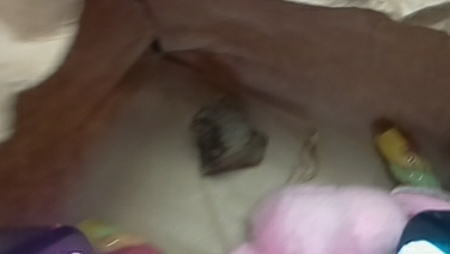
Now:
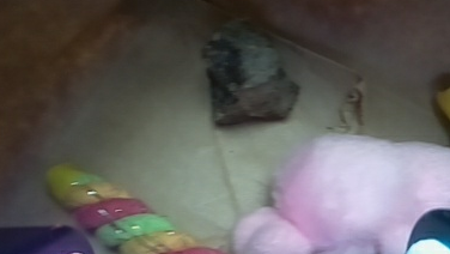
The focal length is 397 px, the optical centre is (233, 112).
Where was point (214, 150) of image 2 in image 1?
[203, 195]
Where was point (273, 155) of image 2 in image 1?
[250, 195]
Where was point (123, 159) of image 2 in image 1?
[133, 210]
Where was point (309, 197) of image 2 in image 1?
[276, 240]
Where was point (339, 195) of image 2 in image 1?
[297, 239]
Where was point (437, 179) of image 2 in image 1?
[369, 218]
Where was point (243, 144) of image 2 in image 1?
[226, 188]
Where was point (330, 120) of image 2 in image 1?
[293, 161]
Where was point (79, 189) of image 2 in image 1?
[102, 241]
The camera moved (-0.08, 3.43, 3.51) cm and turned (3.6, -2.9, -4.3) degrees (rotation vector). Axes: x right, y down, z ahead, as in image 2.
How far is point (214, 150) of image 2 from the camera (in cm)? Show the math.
Match in image 1: (203, 195)
Lens distortion: small
Without the rotation = (203, 195) rotated by (-3.6, 2.9, 4.3) degrees = (216, 219)
Parallax in y = 219 - 150 = 69 px
Pixels from centre = 219 - 112 = 107 px
Depth = (focal length * move down - pixels from centre * move ahead) / parallax = (397 * 3.43 - 107 * 3.51) / 69 = (1361.71 - 375.57) / 69 = 986.14 / 69 = 14.3 cm
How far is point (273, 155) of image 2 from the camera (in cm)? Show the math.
Match in image 1: (250, 195)
Lens distortion: small
Without the rotation = (250, 195) rotated by (-3.6, 2.9, 4.3) degrees = (263, 224)
Parallax in y = 224 - 155 = 69 px
Pixels from centre = 224 - 112 = 112 px
Depth = (focal length * move down - pixels from centre * move ahead) / parallax = (397 * 3.43 - 112 * 3.51) / 69 = (1361.71 - 393.12) / 69 = 968.59 / 69 = 14.0 cm
